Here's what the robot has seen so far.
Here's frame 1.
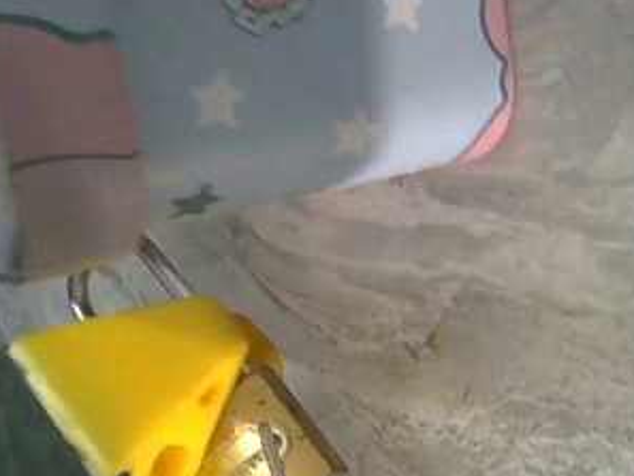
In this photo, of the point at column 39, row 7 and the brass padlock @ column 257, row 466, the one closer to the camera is the point at column 39, row 7.
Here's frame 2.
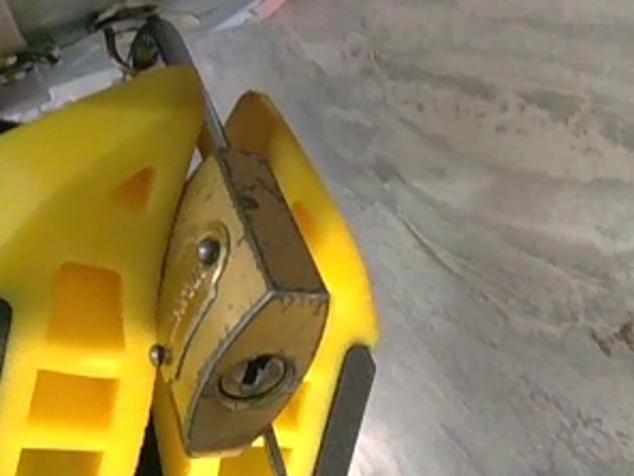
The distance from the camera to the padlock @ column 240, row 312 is 9.1 cm.
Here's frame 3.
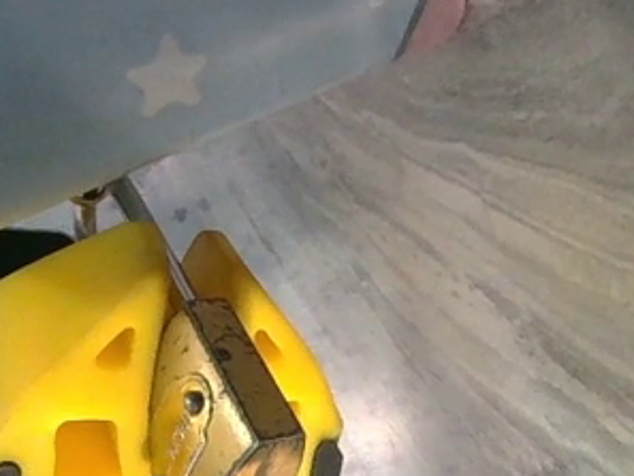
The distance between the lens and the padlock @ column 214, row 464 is 10.7 cm.
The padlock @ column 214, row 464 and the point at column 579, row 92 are 6.7 cm apart.
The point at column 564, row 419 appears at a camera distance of 10.1 cm.
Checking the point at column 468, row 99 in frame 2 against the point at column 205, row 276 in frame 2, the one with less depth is the point at column 205, row 276 in frame 2.
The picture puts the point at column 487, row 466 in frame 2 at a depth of 18.7 cm.
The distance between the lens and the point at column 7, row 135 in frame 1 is 8.5 cm.
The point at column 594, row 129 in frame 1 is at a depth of 11.3 cm.
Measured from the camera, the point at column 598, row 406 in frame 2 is 12.6 cm away.
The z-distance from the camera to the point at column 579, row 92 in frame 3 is 6.8 cm.
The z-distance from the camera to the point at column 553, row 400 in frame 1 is 13.0 cm.
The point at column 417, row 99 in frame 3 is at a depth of 10.3 cm.
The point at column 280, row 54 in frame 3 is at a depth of 7.5 cm.
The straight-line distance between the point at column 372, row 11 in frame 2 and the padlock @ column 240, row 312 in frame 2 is 8.2 cm.
